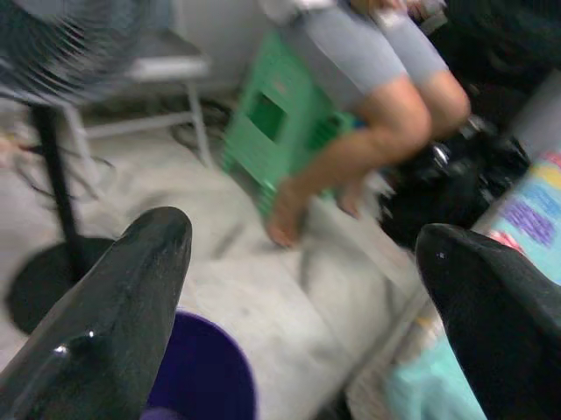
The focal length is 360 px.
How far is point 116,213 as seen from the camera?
1.031m

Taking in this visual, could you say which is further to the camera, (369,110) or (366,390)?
(369,110)

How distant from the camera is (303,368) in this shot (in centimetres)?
87.7

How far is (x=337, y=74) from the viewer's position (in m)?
0.829

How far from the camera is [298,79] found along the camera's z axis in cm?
98.0

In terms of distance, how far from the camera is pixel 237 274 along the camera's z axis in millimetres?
1011

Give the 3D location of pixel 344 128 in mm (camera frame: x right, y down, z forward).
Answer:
(185, -252, 1050)

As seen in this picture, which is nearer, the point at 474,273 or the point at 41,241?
the point at 474,273

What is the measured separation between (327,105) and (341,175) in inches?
9.45

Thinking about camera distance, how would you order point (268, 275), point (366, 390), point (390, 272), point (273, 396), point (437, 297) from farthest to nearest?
point (390, 272) → point (268, 275) → point (273, 396) → point (366, 390) → point (437, 297)

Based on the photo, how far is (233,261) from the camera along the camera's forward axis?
3.411 feet

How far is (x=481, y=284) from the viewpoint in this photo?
7.4cm

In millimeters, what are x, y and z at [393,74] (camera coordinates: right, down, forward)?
(250, -313, 799)

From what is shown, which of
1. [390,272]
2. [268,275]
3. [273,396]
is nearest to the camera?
[273,396]

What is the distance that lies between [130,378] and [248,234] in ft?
3.515

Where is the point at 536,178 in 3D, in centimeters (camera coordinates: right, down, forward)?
(70.7, -9.7, 98.1)

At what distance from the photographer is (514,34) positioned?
1.049m

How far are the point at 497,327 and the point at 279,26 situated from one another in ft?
3.210

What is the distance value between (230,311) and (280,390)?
0.738 feet

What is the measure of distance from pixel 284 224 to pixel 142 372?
3.392 feet

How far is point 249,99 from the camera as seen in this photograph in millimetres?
1141

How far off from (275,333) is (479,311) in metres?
0.895

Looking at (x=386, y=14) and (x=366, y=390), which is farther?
(x=386, y=14)
